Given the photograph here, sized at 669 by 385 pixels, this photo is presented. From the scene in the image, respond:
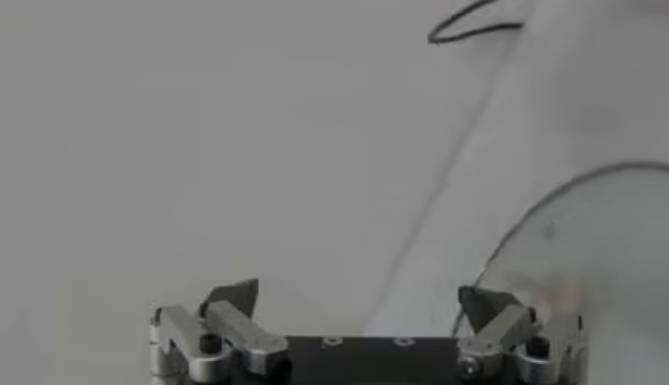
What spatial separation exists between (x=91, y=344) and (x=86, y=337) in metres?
0.012

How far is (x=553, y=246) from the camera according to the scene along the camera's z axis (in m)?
0.375

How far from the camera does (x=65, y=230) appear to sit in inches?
24.65

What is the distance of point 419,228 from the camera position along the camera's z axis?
66.5 centimetres

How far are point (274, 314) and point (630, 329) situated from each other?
0.473 m

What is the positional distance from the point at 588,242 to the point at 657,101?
11.0 centimetres

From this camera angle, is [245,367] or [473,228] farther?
[473,228]

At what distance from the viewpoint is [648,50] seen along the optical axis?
37.4 centimetres

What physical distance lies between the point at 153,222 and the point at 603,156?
51.6cm

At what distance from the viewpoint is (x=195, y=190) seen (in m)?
0.639

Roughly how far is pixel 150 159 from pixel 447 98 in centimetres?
39.1

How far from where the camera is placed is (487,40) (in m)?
0.640

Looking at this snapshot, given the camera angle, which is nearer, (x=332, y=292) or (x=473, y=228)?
(x=473, y=228)

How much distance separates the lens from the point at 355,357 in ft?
0.536

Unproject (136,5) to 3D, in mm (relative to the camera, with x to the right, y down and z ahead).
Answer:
(-240, -227, 591)

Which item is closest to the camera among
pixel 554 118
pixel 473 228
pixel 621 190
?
pixel 621 190

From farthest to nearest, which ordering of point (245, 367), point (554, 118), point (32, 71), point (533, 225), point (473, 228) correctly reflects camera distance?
1. point (32, 71)
2. point (473, 228)
3. point (554, 118)
4. point (533, 225)
5. point (245, 367)

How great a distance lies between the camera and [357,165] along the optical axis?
652 millimetres

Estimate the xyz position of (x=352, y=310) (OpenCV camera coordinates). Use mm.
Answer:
(25, 159, 681)

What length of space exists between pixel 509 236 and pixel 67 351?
0.576 m

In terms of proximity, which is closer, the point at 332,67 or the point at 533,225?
the point at 533,225

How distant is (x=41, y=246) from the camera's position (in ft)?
2.047

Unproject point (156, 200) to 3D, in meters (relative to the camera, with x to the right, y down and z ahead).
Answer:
(-0.228, 0.010, 0.636)
